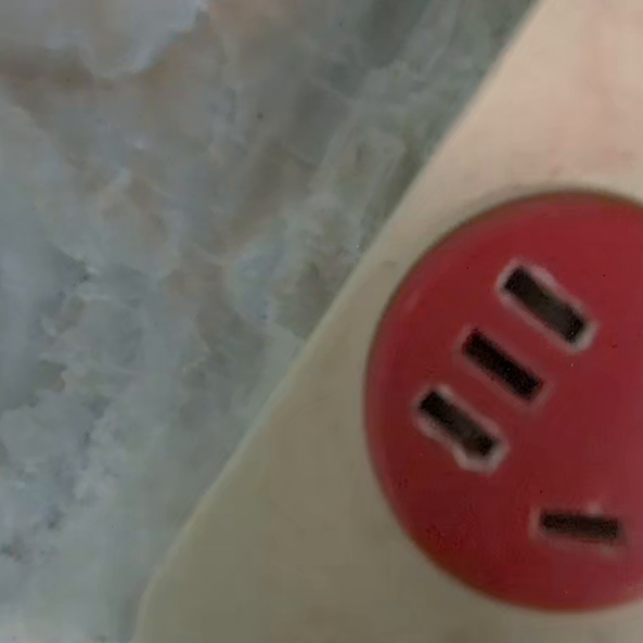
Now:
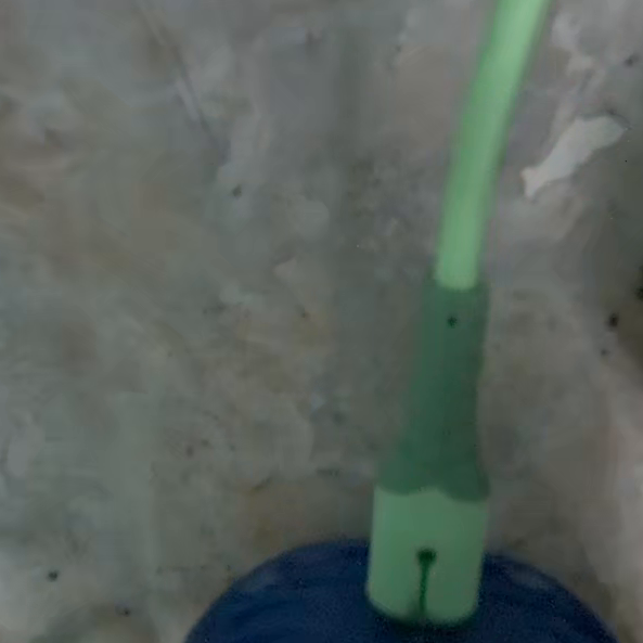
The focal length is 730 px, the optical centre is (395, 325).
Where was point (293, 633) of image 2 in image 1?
moved
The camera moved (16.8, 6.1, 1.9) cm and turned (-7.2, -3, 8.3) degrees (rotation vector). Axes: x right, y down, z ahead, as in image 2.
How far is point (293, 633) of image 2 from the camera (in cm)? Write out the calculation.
Same point in image 1: it moved, so can't triangulate
Depth by eye ≈ 7.9 cm
